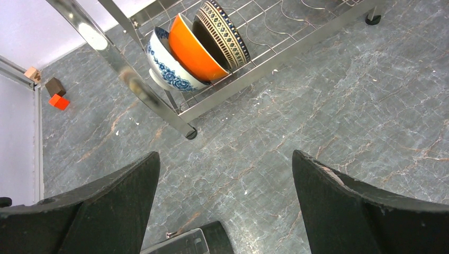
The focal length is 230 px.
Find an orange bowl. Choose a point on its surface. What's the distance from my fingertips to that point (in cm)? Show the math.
Where the fingertips would meet: at (224, 156), depth ≈ 14.9 cm
Orange bowl: at (190, 54), depth ≈ 31.9 cm
Forward = object depth - fingertip depth = 31.9 - 14.9 = 17.0 cm
Right of the fingertips ≈ -5.0 cm
Down from the fingertips ≈ -12.1 cm
Straight-line distance = √(forward² + right² + down²) = √(17.0² + (-5.0)² + (-12.1)²) = 21.5 cm
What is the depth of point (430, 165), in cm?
29.6
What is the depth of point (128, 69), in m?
0.27
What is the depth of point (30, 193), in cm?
48.0
